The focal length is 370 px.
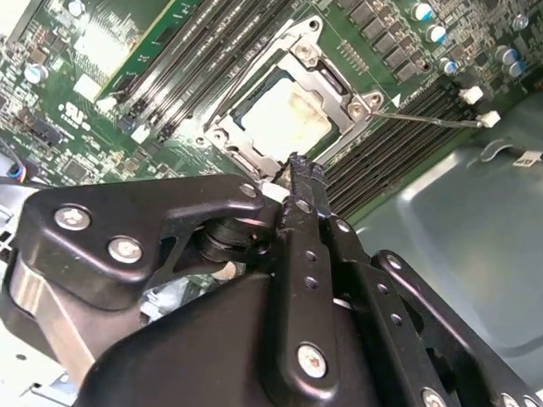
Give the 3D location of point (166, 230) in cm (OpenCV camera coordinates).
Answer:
(-2.4, 0.6, 8.6)

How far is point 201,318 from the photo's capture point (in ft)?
0.222

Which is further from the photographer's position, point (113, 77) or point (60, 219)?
point (113, 77)

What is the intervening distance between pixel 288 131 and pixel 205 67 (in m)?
0.059

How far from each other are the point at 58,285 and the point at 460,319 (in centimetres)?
10.2

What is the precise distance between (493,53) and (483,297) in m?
0.136

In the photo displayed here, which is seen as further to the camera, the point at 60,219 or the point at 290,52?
the point at 290,52

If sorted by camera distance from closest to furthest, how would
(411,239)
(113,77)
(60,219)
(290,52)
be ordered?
1. (60,219)
2. (113,77)
3. (290,52)
4. (411,239)

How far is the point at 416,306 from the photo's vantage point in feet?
0.343

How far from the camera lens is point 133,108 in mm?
208

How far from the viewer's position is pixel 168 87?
21.0 centimetres

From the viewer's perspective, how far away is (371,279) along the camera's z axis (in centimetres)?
9.5

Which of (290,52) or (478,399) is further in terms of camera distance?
(290,52)

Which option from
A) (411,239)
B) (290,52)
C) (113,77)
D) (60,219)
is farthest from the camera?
(411,239)

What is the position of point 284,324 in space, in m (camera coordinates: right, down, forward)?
(0.002, 0.022, 0.067)

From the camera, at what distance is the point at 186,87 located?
209mm

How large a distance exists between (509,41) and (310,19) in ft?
0.368

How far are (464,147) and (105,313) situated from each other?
23.2 centimetres

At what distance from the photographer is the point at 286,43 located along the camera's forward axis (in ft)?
0.647

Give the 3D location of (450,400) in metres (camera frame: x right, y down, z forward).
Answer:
(0.034, 0.037, 0.068)

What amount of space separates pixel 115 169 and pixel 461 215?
213 mm

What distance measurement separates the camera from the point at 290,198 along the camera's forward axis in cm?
12.3

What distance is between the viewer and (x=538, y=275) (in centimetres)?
15.5
